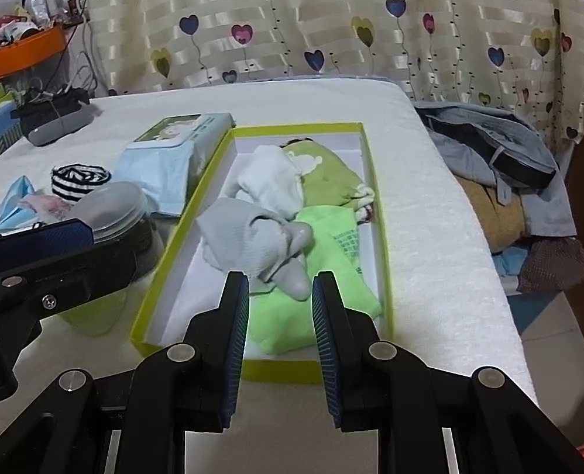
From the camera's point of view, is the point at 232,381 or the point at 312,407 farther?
the point at 312,407

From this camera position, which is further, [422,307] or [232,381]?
[422,307]

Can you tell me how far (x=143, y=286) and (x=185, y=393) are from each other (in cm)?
22.0

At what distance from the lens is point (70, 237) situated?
0.462 ft

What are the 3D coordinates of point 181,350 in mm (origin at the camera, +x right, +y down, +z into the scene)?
(-25, 27, 79)

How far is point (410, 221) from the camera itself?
29.9cm

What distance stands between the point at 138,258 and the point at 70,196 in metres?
0.156

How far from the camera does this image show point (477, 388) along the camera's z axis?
6.8 cm

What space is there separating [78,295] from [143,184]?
21.9cm

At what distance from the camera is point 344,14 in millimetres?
681

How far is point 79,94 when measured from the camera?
1.808 feet

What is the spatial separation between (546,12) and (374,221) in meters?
0.817

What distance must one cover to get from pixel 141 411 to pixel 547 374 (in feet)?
3.548

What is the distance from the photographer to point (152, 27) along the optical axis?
67.5 cm

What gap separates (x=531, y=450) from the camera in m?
0.052

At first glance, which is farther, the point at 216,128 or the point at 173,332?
the point at 216,128

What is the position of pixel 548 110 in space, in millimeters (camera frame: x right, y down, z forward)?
(716, -321, 765)

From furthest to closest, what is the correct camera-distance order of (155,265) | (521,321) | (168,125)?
(521,321)
(168,125)
(155,265)

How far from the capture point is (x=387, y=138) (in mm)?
414

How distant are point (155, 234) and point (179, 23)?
62.1 centimetres

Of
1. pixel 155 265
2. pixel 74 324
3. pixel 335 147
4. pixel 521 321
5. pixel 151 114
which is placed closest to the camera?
pixel 74 324

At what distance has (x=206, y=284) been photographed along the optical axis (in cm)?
26.6

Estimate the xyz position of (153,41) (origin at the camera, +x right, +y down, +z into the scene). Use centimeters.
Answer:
(-31.9, -44.3, 69.5)
